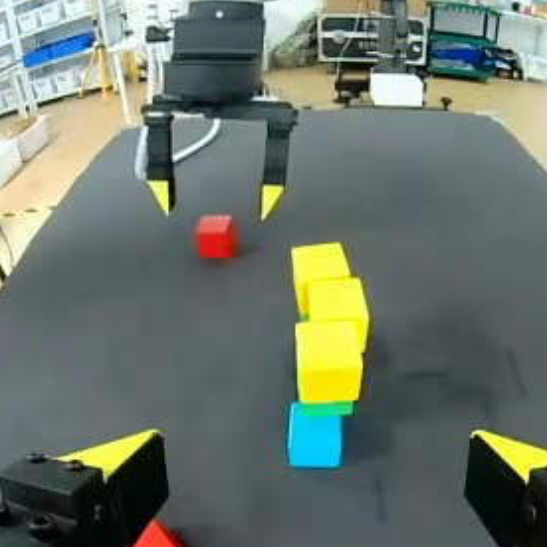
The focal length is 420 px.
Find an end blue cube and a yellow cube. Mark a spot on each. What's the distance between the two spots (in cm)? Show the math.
End blue cube: pixel (312, 435), depth ≈ 22.9 cm
Yellow cube: pixel (329, 359), depth ≈ 19.3 cm
Offset across the image ≈ 5.1 cm
Depth offset = 22.9 - 19.3 = 3.6 cm
Straight-line distance = √(offset across the image² + depth offset²) = √(5.1² + 3.6²) = 6.2 cm
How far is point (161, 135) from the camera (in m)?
0.332
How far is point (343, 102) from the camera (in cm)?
276.4
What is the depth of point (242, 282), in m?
0.363
